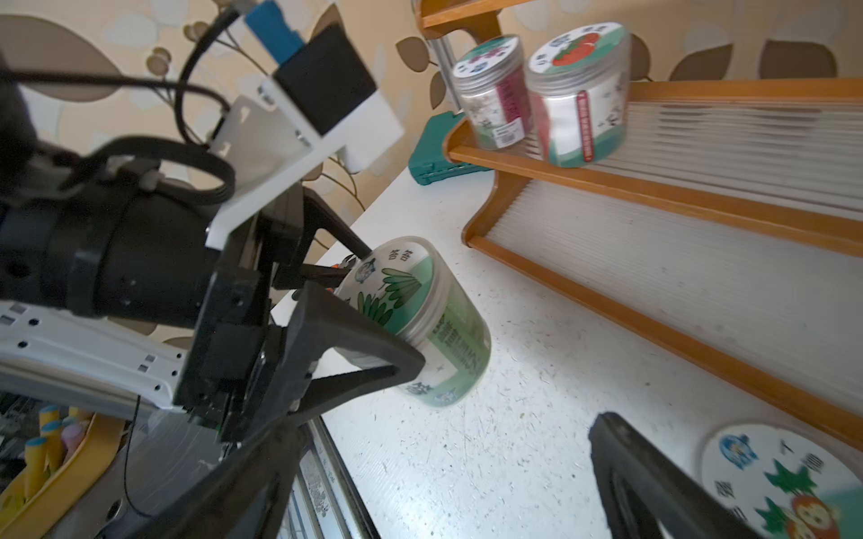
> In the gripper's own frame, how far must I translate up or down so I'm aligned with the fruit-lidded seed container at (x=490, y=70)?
up 12 cm
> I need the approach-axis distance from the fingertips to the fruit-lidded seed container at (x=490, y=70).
about 30 cm
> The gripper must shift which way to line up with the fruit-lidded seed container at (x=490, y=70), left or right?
right
